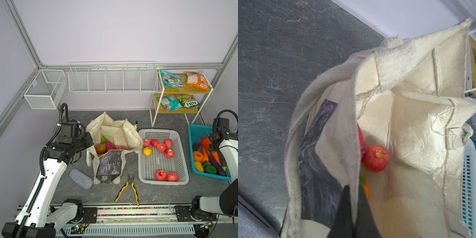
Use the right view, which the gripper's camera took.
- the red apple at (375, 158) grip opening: 6cm.
